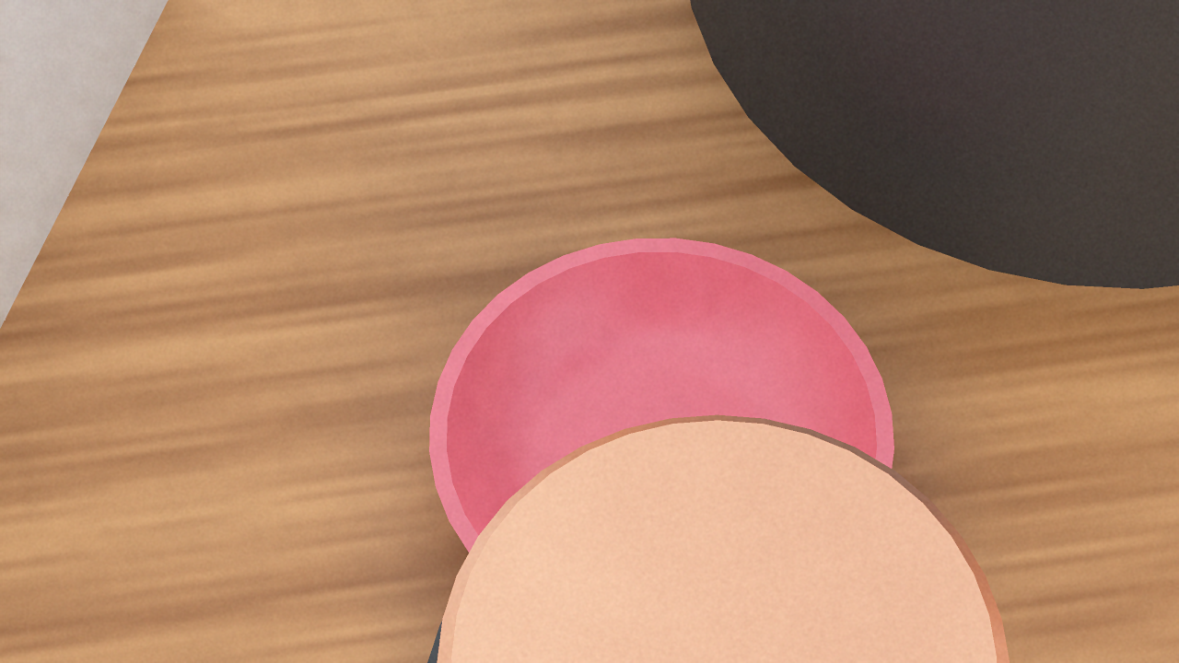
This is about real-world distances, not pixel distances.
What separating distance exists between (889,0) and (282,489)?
0.138 meters

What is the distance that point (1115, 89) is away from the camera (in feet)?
1.574

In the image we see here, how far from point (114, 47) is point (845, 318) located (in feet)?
0.495

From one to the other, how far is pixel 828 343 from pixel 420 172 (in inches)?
3.55

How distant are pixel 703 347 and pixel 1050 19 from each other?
0.308 feet

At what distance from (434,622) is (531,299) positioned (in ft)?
0.200

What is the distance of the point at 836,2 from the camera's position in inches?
19.55

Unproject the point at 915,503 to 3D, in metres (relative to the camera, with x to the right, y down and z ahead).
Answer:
(0.045, 0.023, 0.392)

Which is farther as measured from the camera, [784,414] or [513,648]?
[784,414]

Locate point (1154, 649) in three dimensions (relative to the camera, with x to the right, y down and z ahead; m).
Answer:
(0.098, 0.055, 0.496)

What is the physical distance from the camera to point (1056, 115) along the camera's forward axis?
1.607ft

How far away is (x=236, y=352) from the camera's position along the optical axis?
1.730 ft

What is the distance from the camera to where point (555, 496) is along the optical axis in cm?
39.2

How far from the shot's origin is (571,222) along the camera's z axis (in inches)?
21.35

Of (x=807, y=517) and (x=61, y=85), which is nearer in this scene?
(x=807, y=517)

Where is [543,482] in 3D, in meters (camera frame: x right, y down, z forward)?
(-0.006, 0.021, 0.393)

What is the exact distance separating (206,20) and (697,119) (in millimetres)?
100

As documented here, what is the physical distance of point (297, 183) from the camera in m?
0.547

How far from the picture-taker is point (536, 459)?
0.511 metres

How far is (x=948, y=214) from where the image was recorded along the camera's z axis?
0.527m
